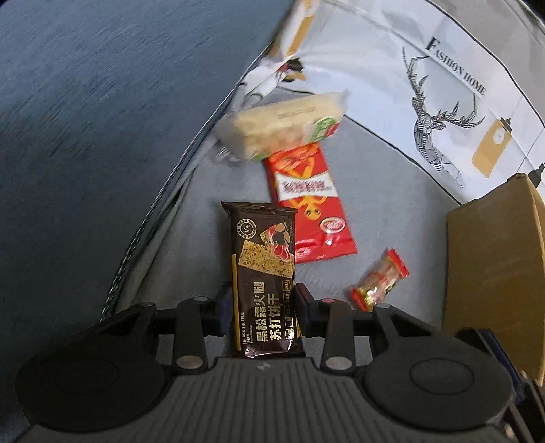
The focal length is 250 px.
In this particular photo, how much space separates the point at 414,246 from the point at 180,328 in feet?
0.806

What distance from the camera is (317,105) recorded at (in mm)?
197

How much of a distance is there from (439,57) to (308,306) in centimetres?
44.6

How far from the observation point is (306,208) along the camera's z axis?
0.662 ft

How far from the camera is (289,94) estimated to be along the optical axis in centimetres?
26.8

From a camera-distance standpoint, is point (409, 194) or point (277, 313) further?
point (409, 194)

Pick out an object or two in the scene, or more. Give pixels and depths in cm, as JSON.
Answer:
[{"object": "small red-ended candy", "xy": [380, 281], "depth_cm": 20.4}, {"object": "dark brown black-truffle cracker pack", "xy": [264, 273], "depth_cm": 14.8}, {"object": "red snack pack", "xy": [310, 201], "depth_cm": 20.6}, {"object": "pale rice-cake pack", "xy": [279, 126], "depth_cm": 18.2}]

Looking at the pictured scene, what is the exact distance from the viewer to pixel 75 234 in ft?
0.229

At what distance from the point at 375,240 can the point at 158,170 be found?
192 millimetres

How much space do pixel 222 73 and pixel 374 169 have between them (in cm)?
19.0

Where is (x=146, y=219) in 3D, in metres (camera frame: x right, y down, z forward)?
(-0.070, -0.005, 0.138)

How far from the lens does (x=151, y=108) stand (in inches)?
3.54

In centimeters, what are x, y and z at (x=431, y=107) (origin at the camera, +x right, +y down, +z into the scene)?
(28.6, -20.7, 32.8)

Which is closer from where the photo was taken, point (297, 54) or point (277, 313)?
point (277, 313)

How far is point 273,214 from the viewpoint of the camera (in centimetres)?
16.1

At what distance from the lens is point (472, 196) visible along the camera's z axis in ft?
1.053

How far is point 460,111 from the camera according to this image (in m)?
0.308

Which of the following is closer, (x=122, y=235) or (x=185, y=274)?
(x=122, y=235)
